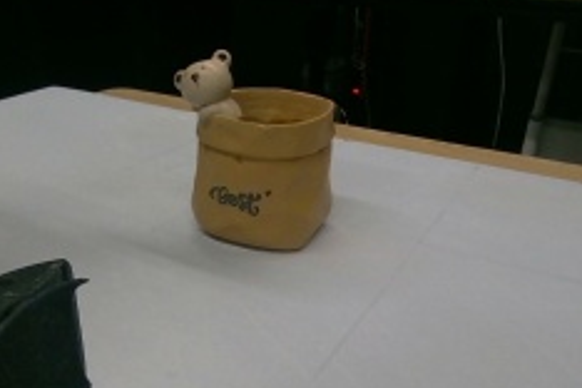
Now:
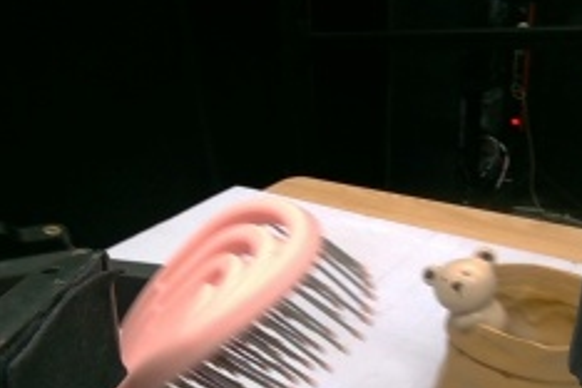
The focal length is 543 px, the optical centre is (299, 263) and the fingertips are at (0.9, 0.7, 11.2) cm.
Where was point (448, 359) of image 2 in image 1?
[199, 159]
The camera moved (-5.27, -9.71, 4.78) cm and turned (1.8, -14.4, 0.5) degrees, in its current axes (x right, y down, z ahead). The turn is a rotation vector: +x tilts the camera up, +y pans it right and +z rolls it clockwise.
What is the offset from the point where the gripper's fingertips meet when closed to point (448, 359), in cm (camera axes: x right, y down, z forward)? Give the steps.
Same point in image 1: (199, 159)
Lens distortion: small
Corrected for the turn = (199, 159) rotated by (-1.8, 14.4, -0.5) degrees = (336, 178)
Disparity in y = 178 − 359 = -181 px
Pixels from centre = 178 − 263 = -85 px
Depth = (focal length × move down − pixels from centre × move ahead) ÷ disparity = (543 × (-9.71) − (-85) × 4.78) ÷ (-181) = (-5272.53 − (-406.3)) ÷ (-181) = -4866.23 ÷ (-181) = 26.9 cm
Right of the camera = (x − centre x) × depth ÷ focal length = (448 − 299) × 26.9 ÷ 543 = 7.4 cm
Down from the camera = (y − centre y) × depth ÷ focal length = (359 − 263) × 26.9 ÷ 543 = 4.8 cm
Offset = (right, down, depth) − fingertips = (7.4, 4.8, 26.9) − (0.9, 0.7, 11.2) = (6.5, 4.1, 15.7) cm
Between the fingers? no
